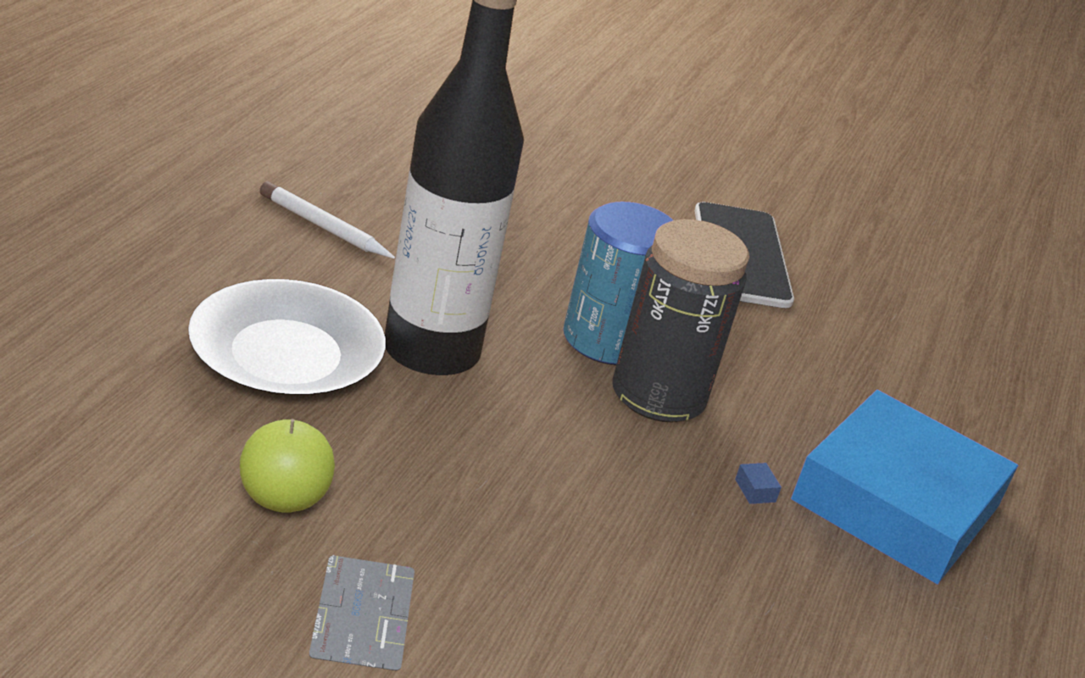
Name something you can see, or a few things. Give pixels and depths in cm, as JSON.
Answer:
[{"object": "can", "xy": [609, 277], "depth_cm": 110.1}, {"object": "marker", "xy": [322, 219], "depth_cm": 122.4}]

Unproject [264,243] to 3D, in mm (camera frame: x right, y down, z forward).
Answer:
(-228, -78, 1196)

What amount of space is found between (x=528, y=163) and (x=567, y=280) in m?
0.20

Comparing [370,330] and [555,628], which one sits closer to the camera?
[555,628]

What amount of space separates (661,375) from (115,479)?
0.39 m

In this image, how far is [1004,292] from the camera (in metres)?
1.36

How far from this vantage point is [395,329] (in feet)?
3.57

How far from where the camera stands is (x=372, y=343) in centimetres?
108.2

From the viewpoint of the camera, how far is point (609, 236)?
3.577 feet

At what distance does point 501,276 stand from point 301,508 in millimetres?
356

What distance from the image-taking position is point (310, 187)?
1283 mm

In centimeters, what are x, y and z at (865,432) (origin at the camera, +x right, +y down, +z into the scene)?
(23.6, 6.8, 106.3)

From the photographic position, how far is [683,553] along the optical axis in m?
0.98

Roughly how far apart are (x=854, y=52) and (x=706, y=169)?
1.459 ft

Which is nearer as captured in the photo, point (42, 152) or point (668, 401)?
point (668, 401)

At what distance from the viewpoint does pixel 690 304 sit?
40.59 inches

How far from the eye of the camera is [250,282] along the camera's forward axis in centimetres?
111.1

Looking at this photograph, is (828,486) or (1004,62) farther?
(1004,62)
